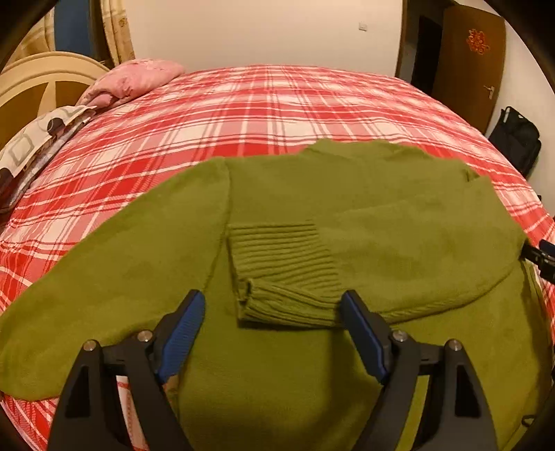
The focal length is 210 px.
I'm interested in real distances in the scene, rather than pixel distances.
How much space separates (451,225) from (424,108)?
628mm

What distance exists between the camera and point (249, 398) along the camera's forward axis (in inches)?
3.32

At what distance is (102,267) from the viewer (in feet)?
0.431

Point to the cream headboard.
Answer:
(42, 83)

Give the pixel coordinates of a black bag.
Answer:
[517, 142]

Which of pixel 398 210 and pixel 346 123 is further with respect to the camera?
pixel 346 123

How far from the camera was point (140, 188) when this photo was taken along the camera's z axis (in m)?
0.205

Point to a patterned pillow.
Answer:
(38, 139)

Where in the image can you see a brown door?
[468, 59]

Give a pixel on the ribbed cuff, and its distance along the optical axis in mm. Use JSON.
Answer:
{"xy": [281, 267], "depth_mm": 131}

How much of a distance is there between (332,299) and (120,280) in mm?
148

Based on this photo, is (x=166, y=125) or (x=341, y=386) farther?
(x=166, y=125)

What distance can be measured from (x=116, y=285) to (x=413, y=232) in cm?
23.6

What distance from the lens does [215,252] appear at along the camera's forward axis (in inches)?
5.52

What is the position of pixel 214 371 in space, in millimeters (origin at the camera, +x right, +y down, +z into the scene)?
(-30, 71, 92)

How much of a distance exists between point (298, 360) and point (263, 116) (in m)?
0.340

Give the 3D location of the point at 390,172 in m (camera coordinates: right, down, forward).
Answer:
(0.135, -0.072, 0.205)

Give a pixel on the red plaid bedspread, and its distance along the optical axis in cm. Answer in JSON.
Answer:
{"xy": [243, 115], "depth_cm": 31.2}

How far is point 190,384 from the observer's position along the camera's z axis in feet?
0.285

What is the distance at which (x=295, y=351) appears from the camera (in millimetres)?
101

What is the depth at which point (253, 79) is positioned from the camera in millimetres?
537

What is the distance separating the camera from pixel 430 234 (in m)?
0.143

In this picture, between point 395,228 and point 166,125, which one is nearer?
point 395,228
